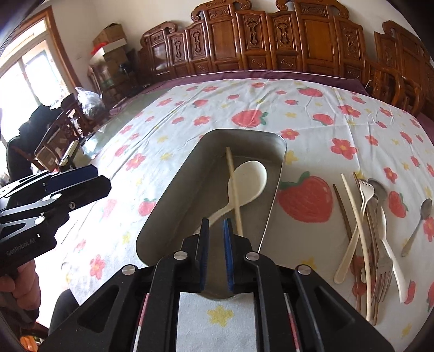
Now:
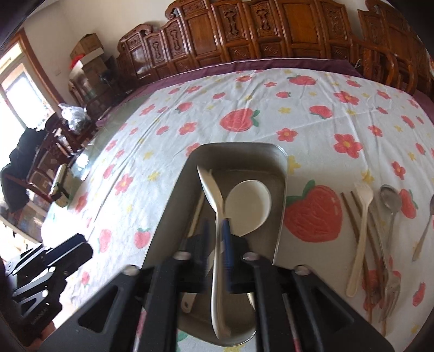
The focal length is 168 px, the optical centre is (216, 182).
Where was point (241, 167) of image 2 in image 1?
[246, 154]
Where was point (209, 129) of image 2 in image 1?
[222, 123]
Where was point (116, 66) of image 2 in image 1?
[136, 59]
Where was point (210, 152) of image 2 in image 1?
[219, 137]
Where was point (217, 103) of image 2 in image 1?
[231, 102]
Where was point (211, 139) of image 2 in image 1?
hidden
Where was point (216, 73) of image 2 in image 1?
[232, 77]
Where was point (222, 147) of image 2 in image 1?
[231, 133]
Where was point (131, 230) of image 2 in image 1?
[137, 200]
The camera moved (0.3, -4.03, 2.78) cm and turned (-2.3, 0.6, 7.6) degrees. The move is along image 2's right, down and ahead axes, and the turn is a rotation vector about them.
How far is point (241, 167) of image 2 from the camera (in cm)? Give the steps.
Same point in image 1: (246, 154)
Lens distortion: small
With the camera's turn undone = (246, 154) rotated by (2.3, -0.6, -7.6) degrees = (240, 143)
Disparity in y = 143 - 167 = -24 px
Pixels from centre = 143 - 182 = -39 px
Depth = (focal length * move down - pixels from centre * move ahead) / disparity = (168 * (-4.03) - (-39) * 2.78) / (-24) = (-677.04 - (-108.42)) / (-24) = -568.62 / (-24) = 23.7 cm
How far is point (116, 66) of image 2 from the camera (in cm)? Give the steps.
Same point in image 1: (136, 59)
Lens distortion: too large to triangulate
Depth: about 127.2 cm
